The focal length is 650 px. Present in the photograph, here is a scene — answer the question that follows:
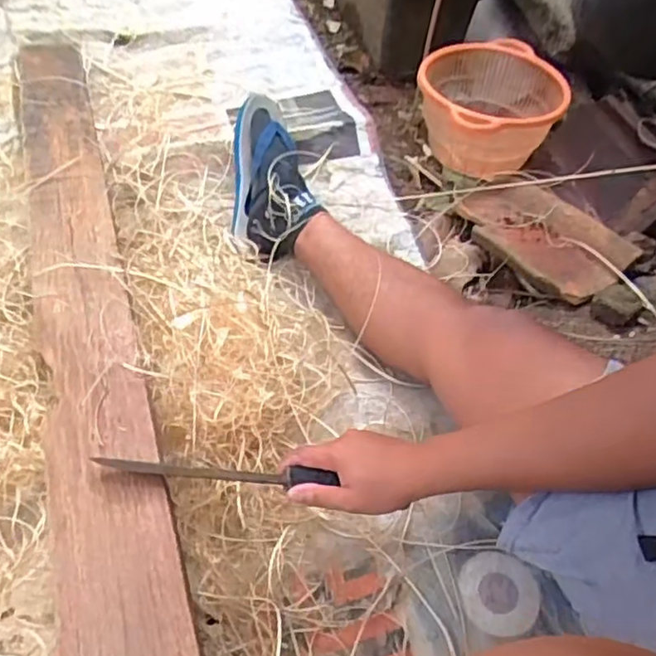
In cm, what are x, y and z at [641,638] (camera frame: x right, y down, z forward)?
(22.9, 22.7, 45.0)

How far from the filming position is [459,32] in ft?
4.29

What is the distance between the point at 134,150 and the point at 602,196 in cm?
77.4

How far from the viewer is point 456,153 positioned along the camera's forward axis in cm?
117.1

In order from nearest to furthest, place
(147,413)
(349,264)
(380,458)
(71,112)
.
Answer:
1. (380,458)
2. (147,413)
3. (349,264)
4. (71,112)

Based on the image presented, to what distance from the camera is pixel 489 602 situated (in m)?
0.65

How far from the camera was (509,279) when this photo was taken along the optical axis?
103.0 centimetres

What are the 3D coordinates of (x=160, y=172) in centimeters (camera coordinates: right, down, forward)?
(-26.5, -24.4, 108.1)

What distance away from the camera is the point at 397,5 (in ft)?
3.91

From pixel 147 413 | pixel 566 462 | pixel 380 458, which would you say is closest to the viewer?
pixel 566 462

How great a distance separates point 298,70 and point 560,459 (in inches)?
40.41

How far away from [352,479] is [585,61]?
35.92 inches

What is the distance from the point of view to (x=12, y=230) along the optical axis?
39.67 inches

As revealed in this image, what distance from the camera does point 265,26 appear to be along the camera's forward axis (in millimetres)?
1382

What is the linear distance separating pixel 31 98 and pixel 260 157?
382 mm

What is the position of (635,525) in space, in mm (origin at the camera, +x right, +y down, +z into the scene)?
(246, 158, 501)

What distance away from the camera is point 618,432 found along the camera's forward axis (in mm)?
490

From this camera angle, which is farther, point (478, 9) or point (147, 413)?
point (478, 9)

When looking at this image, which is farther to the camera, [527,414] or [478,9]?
[478,9]

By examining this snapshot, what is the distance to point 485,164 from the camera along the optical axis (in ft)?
3.73

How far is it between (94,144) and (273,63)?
1.505 feet

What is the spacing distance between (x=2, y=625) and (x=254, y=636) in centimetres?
24.6

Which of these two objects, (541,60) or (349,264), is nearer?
(349,264)
